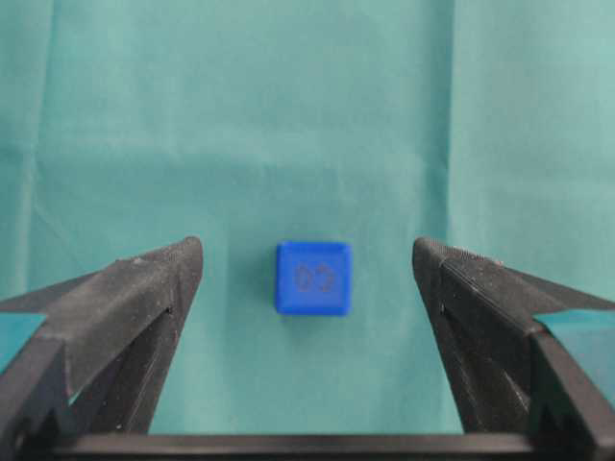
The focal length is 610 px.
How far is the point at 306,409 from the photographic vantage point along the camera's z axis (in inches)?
13.86

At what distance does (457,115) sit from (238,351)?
0.190 meters

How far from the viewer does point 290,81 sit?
365 mm

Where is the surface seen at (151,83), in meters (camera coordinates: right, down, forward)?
(-0.086, -0.085, 0.363)

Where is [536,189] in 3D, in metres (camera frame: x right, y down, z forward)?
(0.143, -0.022, 0.365)

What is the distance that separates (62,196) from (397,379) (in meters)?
0.222

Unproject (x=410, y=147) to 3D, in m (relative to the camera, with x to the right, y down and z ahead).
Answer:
(0.068, -0.047, 0.364)

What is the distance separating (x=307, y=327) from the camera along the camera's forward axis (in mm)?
356

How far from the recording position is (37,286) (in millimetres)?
353

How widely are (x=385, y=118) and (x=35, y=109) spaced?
0.681 feet

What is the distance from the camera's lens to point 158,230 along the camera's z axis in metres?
0.357

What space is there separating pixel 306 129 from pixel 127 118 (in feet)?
0.347

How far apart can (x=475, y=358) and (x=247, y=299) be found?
0.240 m

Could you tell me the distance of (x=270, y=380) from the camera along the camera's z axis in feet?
1.157

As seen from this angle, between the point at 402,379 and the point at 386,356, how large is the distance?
16 mm

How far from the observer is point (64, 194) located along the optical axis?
1.169 ft

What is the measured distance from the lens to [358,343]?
356 millimetres

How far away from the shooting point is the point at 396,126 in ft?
1.198
